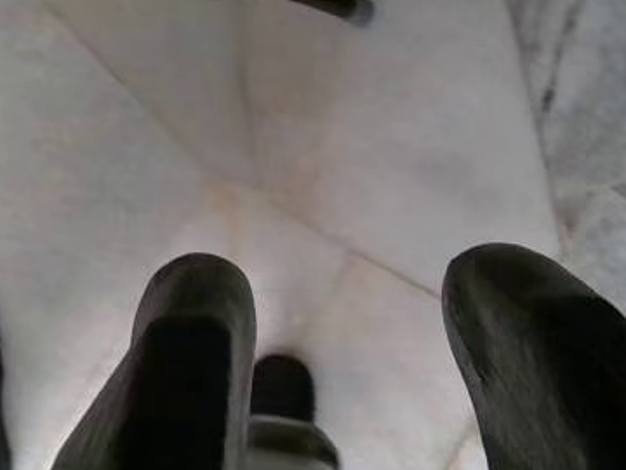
Give me the depth of the tiled floor located at column 96, row 164. No need to be exact. -> 64cm
Estimate the real-world distance between the tiled floor located at column 96, row 164 and the spot at pixel column 53, row 89. No need to be exact. -> 8cm
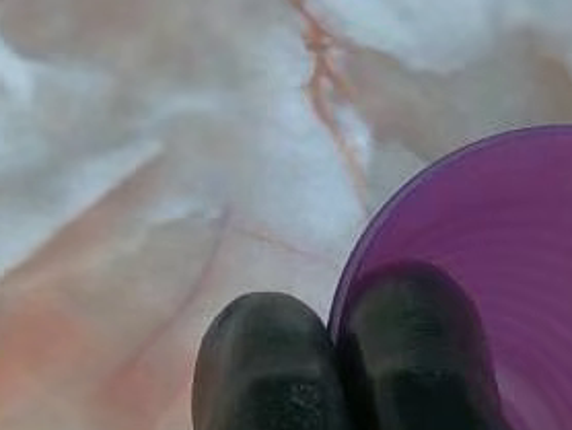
Give me the depth of the spot at pixel column 19, row 105. No need to be exact. -> 22cm
Estimate the real-world distance between the spot at pixel column 389, row 75 and the spot at pixel column 217, row 270. No need to be exact. -> 8cm
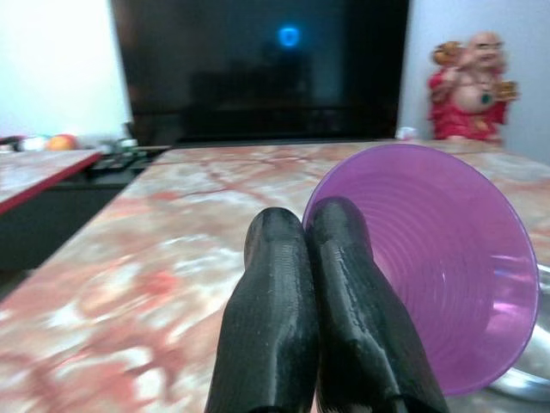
Give me the depth of the cup located at column 438, row 258. No need to be exact. -> 14cm
Estimate the real-world distance between the spot at pixel column 135, row 194 and the cup located at column 438, row 258. No need to be exact. -> 63cm
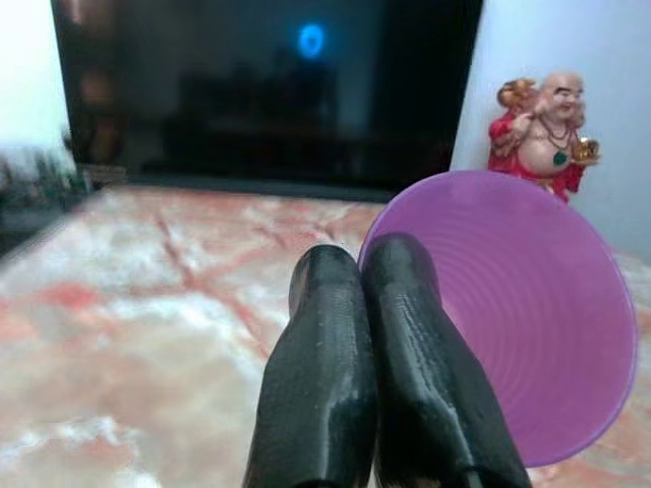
Give me the depth of the spot at pixel column 568, row 233. No need to be exact. -> 12cm
Estimate the real-world distance between the spot at pixel column 571, row 82 and the cup located at column 518, row 326. No need to be exact. -> 131cm
